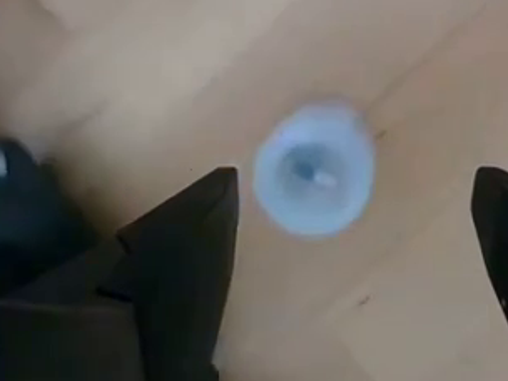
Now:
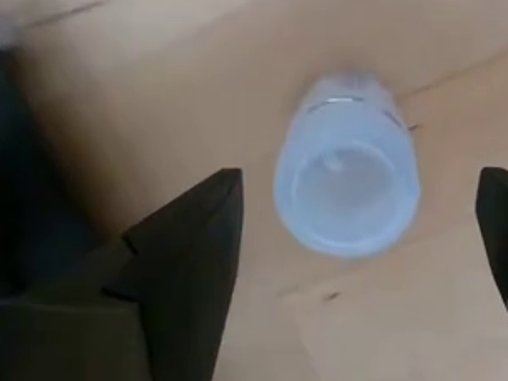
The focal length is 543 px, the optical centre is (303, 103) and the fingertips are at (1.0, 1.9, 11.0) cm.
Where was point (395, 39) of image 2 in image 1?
[343, 65]
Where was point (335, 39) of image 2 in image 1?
[295, 79]
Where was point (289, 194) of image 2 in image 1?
[279, 204]
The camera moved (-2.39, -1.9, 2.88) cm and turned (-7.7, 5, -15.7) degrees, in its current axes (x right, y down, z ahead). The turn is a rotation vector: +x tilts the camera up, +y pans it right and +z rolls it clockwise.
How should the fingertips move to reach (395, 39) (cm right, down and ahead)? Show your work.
Match in image 1: (343, 65)
Lens distortion: small
Without the rotation = (343, 65) rotated by (7.7, -5, 15.7) degrees = (315, -2)
Disparity in x = 315 - 395 = -80 px
Pixels from centre = 315 - 303 = 12 px
Depth = (focal length × move right - pixels from centre × move ahead) / disparity = (543 × (-2.39) - 12 × 2.88) / (-80) = (-1297.77 - 34.56) / (-80) = -1332.33 / (-80) = 16.7 cm
Right of the camera = (x - centre x) × depth / focal length = (395 - 303) × 16.7 / 543 = 2.8 cm
Down from the camera = (y - centre y) × depth / focal length = (39 - 103) × 16.7 / 543 = -2.0 cm
Offset = (right, down, depth) - fingertips = (2.8, -2.0, 16.7) - (1.0, 1.9, 11.0) = (1.8, -3.9, 5.7) cm
Between the fingers? no
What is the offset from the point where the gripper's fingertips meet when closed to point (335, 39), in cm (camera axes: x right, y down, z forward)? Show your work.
Match in image 1: (295, 79)
Lens distortion: small
Without the rotation = (295, 79) rotated by (7.7, -5, 15.7) degrees = (265, -2)
Disparity in x = 265 - 335 = -70 px
Pixels from centre = 265 - 303 = -38 px
Depth = (focal length × move right - pixels from centre × move ahead) / disparity = (543 × (-2.39) - (-38) × 2.88) / (-70) = (-1297.77 - (-109.44)) / (-70) = -1188.33 / (-70) = 17.0 cm
Right of the camera = (x - centre x) × depth / focal length = (335 - 303) × 17.0 / 543 = 1.0 cm
Down from the camera = (y - centre y) × depth / focal length = (39 - 103) × 17.0 / 543 = -2.0 cm
Offset = (right, down, depth) - fingertips = (1.0, -2.0, 17.0) - (1.0, 1.9, 11.0) = (0.0, -3.9, 6.0) cm
Between the fingers? no
